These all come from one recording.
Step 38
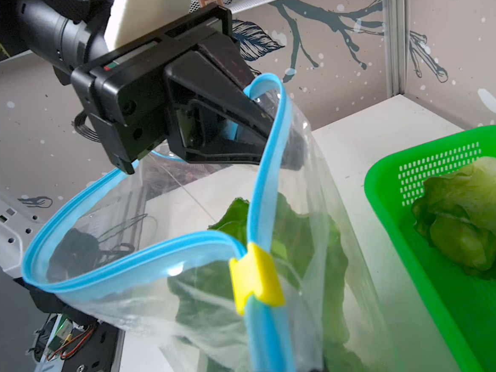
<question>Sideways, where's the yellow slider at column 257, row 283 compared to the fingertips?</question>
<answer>Approximately 0.3 inches to the left.</answer>
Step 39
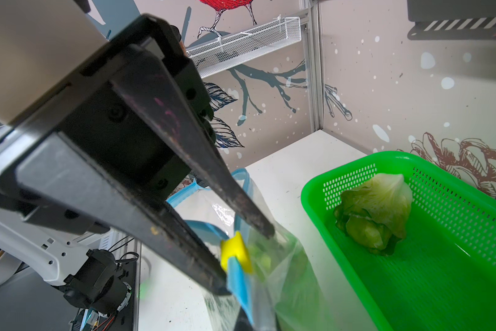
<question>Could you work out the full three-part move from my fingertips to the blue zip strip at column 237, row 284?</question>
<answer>0.3 inches to the left, 0.9 inches up and 0.5 inches back to reach the blue zip strip at column 237, row 284.</answer>
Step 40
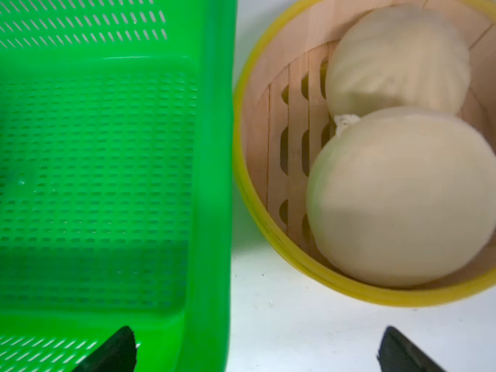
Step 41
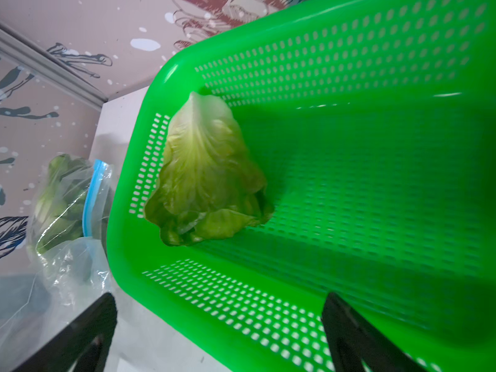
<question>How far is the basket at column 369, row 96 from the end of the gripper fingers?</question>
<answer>Around 9.4 inches, I'd say.</answer>
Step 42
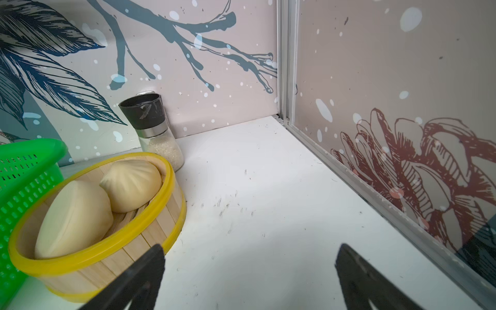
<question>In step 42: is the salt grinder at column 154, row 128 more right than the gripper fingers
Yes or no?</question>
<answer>No.</answer>
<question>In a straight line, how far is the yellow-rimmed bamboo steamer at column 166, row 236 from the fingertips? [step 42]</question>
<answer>6.2 inches.</answer>
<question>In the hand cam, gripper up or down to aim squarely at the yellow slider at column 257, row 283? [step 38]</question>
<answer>Shift up.</answer>
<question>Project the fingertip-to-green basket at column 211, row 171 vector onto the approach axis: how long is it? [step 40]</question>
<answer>About 0.8 inches, forward only.</answer>
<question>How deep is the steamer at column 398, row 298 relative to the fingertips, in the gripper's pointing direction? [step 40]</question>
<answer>0.6 inches ahead.</answer>
